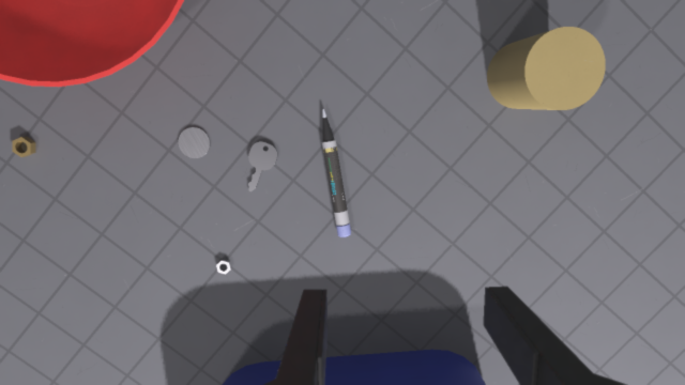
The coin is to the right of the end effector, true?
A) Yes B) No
B
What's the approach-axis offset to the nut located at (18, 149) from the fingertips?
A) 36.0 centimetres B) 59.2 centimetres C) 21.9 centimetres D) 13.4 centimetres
C
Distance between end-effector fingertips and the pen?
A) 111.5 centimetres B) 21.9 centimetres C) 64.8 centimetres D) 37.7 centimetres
B
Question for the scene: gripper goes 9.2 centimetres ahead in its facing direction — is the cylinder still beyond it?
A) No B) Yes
B
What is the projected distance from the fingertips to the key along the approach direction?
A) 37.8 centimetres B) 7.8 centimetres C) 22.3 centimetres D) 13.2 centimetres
C
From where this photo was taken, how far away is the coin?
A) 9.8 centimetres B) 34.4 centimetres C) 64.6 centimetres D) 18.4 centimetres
B
